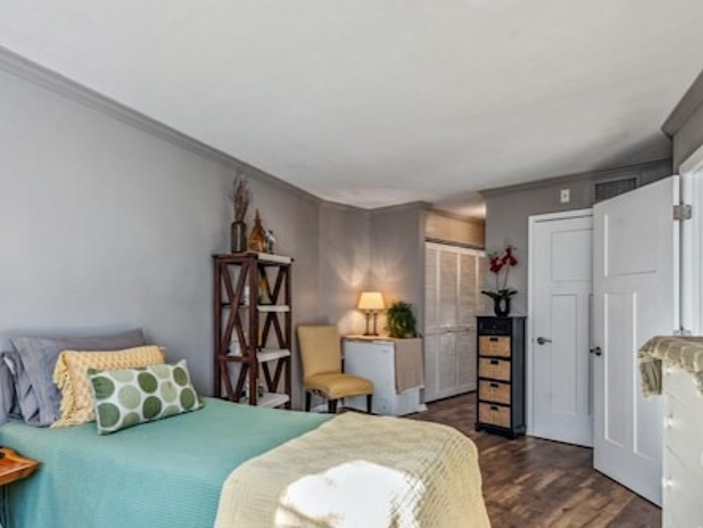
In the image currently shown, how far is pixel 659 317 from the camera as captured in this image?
309 cm

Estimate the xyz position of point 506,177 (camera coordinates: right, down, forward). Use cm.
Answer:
(137, -76, 457)

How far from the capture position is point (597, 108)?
3084 mm

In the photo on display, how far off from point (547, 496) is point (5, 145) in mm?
3604

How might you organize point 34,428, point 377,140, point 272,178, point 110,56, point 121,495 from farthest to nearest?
point 272,178
point 377,140
point 110,56
point 34,428
point 121,495

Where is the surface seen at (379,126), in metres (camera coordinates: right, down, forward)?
(0.16, -0.87, 3.22)

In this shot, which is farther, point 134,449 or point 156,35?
point 156,35

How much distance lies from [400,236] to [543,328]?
1.92m

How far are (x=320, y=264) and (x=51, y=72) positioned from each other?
313cm

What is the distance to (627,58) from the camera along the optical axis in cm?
249

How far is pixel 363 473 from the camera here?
4.70ft

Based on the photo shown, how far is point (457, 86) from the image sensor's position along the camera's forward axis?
269 cm

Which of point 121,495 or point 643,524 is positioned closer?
point 121,495

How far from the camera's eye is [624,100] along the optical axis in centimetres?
300

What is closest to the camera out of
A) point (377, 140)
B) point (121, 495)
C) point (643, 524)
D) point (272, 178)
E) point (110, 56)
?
point (121, 495)

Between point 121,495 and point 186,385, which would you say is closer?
point 121,495

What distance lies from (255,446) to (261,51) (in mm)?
1724

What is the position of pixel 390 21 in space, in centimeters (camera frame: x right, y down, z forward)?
(15, -97, 208)

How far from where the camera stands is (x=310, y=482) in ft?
4.55

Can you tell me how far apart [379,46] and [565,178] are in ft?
9.68

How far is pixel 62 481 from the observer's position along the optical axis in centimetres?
168

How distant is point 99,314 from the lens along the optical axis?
2582 mm

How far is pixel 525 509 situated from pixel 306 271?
2.86m
